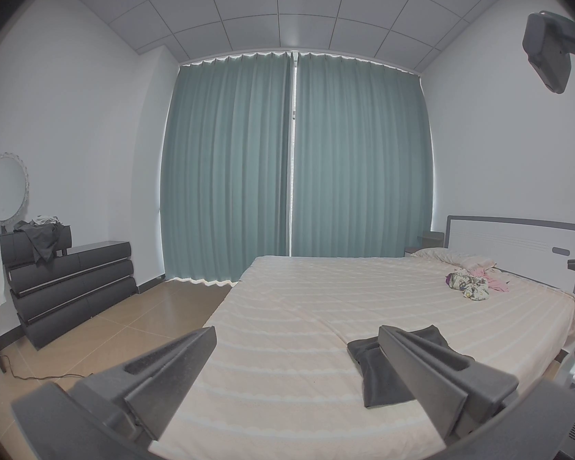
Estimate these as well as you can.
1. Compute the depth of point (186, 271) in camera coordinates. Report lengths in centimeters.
195.9 centimeters
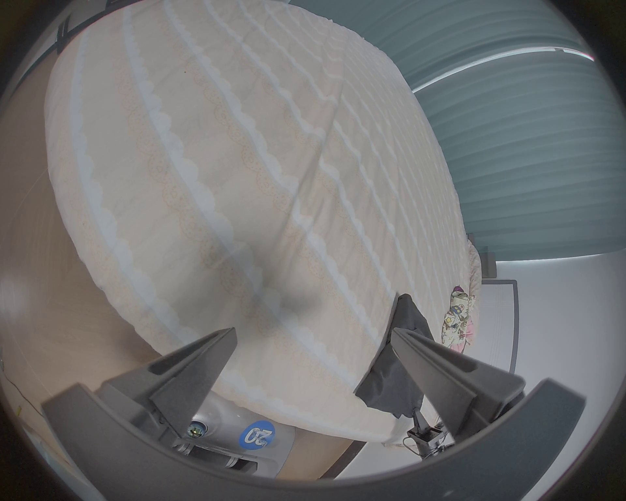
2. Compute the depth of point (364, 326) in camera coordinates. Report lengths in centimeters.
22.4 centimeters
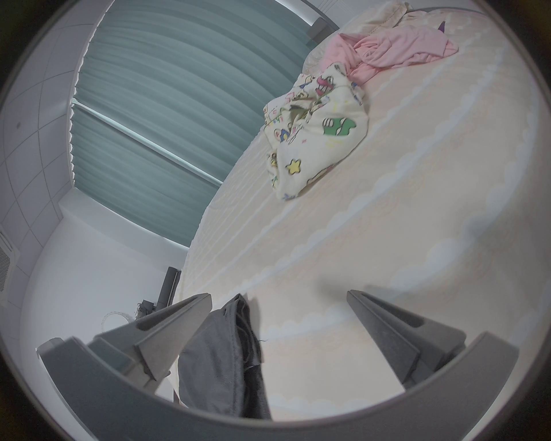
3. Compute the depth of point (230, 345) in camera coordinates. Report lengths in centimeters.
14.6 centimeters
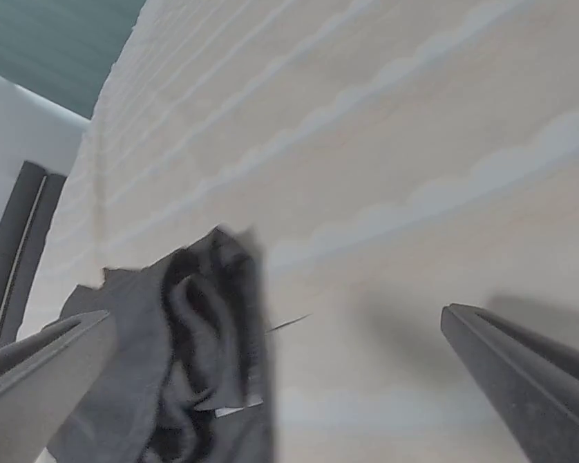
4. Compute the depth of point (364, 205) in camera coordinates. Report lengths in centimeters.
16.6 centimeters
